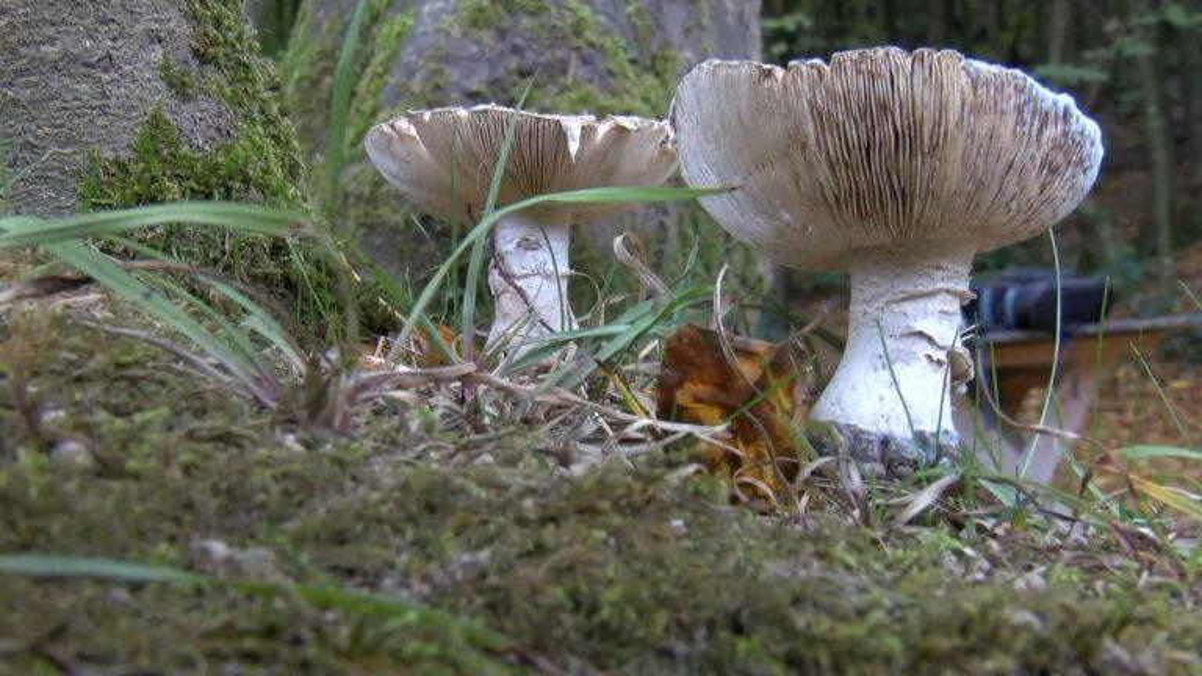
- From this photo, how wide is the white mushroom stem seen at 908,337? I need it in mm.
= 33
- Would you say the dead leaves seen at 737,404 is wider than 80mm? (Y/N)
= N
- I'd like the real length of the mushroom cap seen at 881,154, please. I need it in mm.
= 116
